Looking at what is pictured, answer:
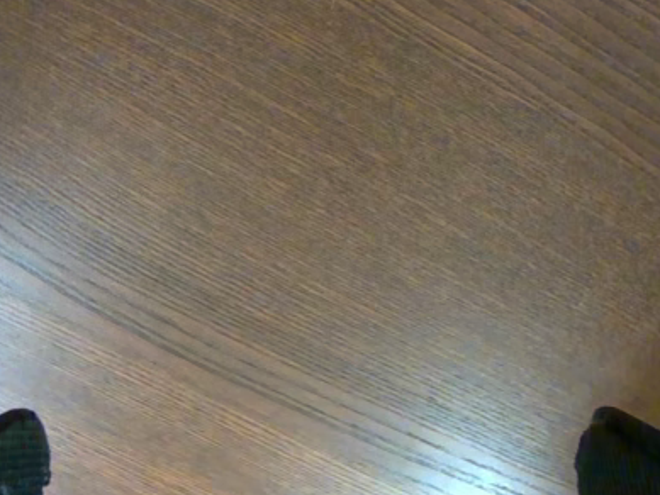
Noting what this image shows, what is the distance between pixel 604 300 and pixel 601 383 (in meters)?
0.039

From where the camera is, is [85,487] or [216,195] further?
[85,487]

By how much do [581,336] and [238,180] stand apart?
161 mm

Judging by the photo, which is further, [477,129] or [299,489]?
[299,489]

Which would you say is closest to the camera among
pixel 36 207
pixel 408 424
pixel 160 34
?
pixel 160 34

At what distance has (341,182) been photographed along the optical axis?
0.225 metres

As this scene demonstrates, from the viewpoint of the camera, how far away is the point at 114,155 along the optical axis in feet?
0.738

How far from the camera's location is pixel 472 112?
216mm

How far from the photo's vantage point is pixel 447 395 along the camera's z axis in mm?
249

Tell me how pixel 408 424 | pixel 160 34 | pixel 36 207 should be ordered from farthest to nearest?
pixel 408 424 > pixel 36 207 > pixel 160 34

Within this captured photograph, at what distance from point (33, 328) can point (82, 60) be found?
12.1 centimetres

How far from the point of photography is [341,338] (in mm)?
243

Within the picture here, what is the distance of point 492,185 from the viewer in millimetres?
223

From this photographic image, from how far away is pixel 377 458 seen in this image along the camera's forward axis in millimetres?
259

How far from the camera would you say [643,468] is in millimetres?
78

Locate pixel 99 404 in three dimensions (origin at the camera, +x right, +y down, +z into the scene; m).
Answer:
(-0.108, 0.073, 0.256)

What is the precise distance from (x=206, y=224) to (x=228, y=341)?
0.054 metres

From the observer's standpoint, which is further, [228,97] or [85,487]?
[85,487]

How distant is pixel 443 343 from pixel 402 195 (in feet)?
0.223

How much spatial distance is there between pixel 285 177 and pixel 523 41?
105 millimetres

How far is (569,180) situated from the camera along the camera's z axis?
0.221 metres

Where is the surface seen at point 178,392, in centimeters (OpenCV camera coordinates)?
(-7.0, 6.7, 25.3)

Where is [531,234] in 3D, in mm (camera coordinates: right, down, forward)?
(83, -5, 228)
